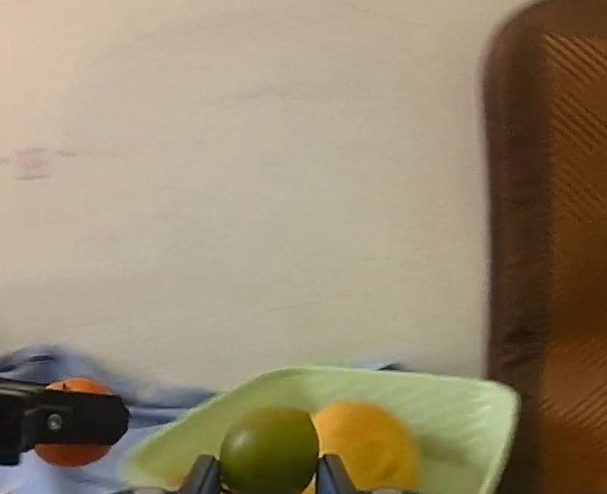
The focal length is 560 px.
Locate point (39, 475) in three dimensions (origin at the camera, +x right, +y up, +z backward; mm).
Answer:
(-170, -142, -311)

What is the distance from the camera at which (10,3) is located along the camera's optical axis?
383 millimetres

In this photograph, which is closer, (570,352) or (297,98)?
(570,352)

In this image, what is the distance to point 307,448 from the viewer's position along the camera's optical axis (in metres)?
0.13

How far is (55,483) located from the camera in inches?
11.85

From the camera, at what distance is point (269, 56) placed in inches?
13.41

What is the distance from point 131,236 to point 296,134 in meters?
0.14

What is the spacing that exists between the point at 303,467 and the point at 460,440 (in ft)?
0.65

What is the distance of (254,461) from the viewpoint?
12.8cm

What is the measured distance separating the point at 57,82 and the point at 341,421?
32.1 centimetres

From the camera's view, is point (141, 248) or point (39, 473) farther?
point (141, 248)

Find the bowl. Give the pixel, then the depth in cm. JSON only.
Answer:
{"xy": [474, 414], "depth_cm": 29.9}

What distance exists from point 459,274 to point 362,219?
69 millimetres

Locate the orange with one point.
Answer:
(72, 455)

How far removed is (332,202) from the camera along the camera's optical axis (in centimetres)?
35.2

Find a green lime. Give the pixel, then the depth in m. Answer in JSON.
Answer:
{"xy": [268, 455], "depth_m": 0.129}

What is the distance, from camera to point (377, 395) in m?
0.34

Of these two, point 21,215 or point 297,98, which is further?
point 21,215

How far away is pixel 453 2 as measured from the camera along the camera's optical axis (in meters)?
0.30

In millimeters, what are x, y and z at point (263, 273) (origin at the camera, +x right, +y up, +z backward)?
(-26, -17, -376)
